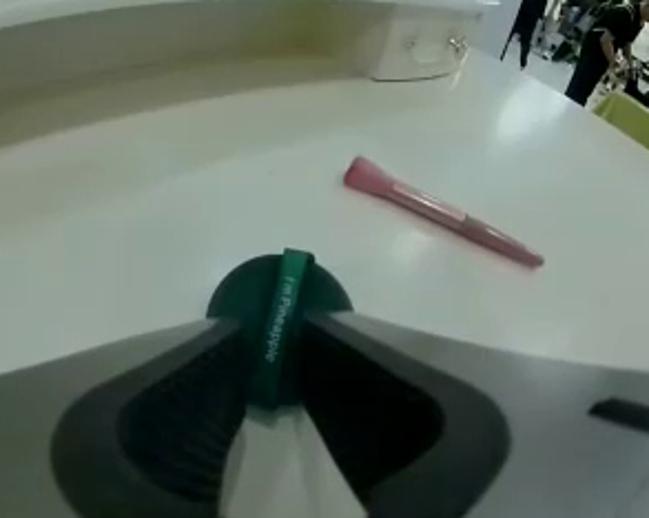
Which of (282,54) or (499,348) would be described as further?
(282,54)

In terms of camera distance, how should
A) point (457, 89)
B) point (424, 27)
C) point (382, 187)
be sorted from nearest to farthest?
point (382, 187) < point (424, 27) < point (457, 89)

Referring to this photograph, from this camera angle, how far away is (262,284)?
0.133 meters

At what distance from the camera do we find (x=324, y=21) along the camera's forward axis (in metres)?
0.276

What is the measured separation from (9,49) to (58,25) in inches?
1.64

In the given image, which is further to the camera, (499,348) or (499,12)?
(499,12)

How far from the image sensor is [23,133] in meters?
0.150

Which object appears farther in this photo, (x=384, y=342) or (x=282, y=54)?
(x=282, y=54)

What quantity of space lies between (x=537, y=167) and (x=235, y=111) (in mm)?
239

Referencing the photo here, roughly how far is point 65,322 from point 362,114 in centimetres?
23.0

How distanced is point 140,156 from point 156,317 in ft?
0.327

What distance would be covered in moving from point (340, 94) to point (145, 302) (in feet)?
0.719

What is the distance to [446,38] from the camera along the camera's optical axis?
0.278 meters

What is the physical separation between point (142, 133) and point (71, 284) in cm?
10.8

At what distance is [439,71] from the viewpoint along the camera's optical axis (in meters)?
0.310

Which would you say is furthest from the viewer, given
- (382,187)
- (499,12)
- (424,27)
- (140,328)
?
(499,12)

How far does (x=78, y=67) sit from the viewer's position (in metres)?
0.185

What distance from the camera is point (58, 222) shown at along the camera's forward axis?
5.08 inches

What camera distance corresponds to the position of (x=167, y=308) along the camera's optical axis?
124mm

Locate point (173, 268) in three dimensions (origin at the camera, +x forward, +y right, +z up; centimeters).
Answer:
(13.5, -6.2, -0.7)

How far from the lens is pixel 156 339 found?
89 mm

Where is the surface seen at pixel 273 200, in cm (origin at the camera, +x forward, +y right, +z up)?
(16.9, -2.6, 2.9)

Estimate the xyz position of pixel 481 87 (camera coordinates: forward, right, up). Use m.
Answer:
(0.331, 0.184, 0.179)
